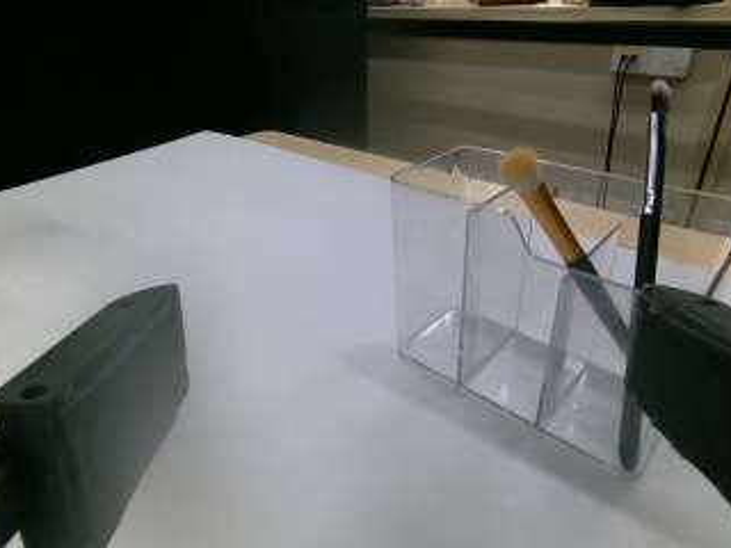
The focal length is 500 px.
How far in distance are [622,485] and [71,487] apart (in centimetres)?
20.2

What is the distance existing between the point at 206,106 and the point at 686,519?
3.606 ft

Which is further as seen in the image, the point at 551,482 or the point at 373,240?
the point at 373,240

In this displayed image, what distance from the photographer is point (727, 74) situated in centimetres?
114.0

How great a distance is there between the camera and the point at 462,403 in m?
0.24

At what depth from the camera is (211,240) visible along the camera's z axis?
400 millimetres

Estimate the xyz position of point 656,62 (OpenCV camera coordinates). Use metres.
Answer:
(0.708, -0.514, 1.201)

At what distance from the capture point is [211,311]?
12.36 inches

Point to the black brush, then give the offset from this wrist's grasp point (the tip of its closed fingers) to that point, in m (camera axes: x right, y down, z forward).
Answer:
(647, 218), offset (0.101, -0.028, 0.079)

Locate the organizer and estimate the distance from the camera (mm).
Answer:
(501,332), 210 mm

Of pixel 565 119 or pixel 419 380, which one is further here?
pixel 565 119

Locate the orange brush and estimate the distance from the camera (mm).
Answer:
[544, 218], 162 mm

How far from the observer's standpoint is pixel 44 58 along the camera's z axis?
81.8cm

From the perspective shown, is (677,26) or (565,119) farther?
(565,119)

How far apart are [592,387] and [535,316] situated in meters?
0.03

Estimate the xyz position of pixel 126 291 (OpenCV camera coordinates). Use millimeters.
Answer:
(-165, 12, 340)

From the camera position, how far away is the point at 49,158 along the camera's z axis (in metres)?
0.86

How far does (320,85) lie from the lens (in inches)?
52.11

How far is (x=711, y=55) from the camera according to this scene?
44.97 inches

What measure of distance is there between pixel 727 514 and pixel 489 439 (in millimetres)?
87
